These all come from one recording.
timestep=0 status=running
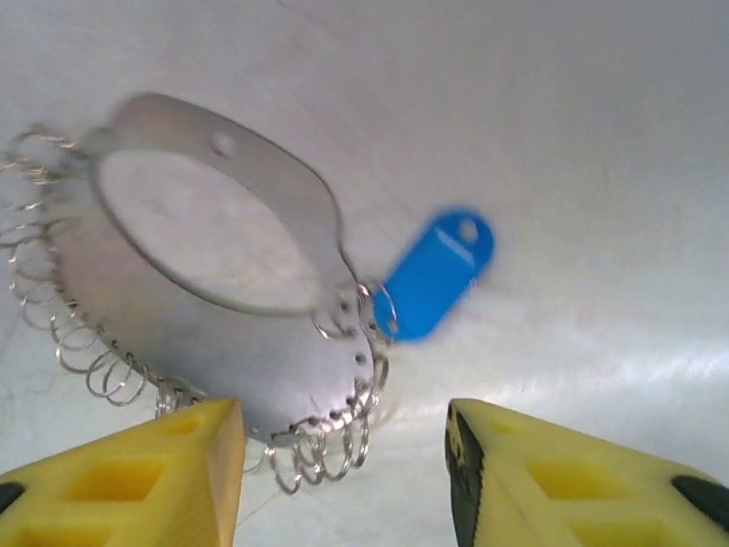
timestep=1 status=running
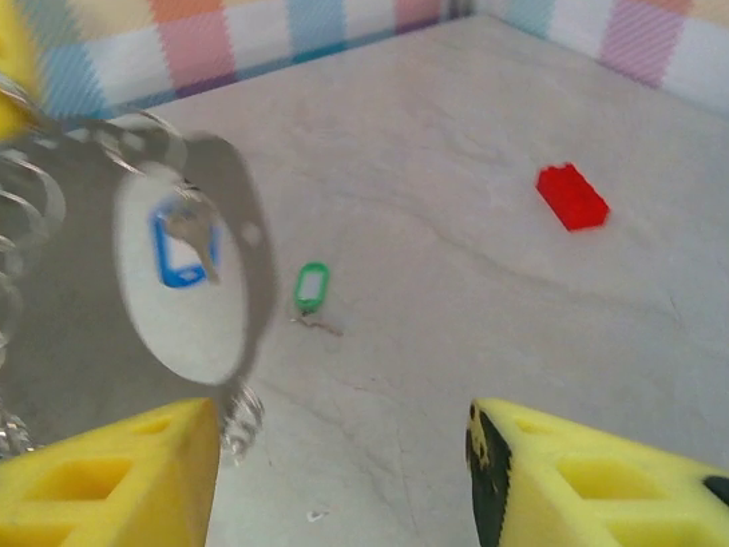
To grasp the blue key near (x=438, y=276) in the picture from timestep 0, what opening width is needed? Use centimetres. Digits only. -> 2.3
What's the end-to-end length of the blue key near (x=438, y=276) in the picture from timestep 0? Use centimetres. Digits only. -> 5.2
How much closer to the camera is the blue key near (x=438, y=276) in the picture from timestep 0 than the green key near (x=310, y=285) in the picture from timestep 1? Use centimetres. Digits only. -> 22.8
